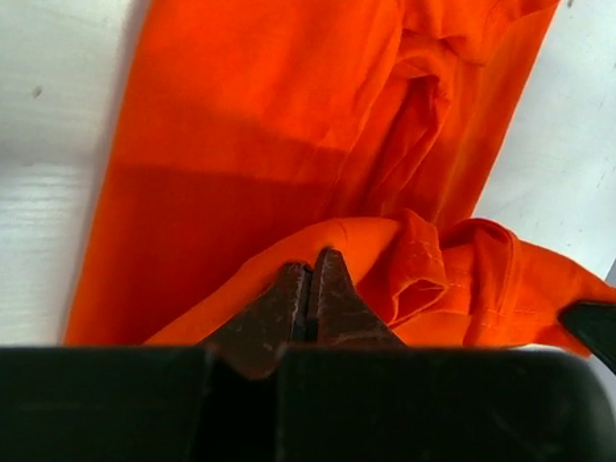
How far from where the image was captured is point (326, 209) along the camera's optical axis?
0.742 feet

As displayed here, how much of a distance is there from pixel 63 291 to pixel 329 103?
114 millimetres

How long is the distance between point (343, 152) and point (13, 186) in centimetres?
11.7

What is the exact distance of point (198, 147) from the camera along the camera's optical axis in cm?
17.6

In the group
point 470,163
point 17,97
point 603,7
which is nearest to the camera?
point 17,97

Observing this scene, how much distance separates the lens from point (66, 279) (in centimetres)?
17.8

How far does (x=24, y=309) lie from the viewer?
0.17 meters

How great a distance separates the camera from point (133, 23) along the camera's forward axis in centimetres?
15.1

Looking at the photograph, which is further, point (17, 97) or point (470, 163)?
point (470, 163)

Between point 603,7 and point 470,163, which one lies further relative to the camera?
point 603,7

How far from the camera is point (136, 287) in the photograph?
0.609 feet

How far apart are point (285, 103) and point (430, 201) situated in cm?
11.8

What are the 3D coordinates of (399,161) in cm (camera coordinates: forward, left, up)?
(24.3, -4.3, 3.3)

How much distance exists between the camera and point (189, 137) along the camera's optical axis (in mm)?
172

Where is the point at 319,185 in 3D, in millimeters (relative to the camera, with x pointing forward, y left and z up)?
(215, -5, 19)

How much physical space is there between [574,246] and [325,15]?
435 mm

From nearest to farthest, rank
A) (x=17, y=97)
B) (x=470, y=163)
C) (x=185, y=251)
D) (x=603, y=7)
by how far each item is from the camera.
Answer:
(x=17, y=97)
(x=185, y=251)
(x=470, y=163)
(x=603, y=7)

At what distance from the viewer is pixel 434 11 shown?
198 millimetres

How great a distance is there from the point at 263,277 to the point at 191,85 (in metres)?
0.07

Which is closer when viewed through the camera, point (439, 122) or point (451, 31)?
point (451, 31)

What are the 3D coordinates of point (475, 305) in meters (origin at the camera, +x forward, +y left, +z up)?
(0.221, -0.072, -0.032)

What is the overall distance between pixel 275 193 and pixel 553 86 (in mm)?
230

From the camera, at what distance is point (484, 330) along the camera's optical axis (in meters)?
0.22
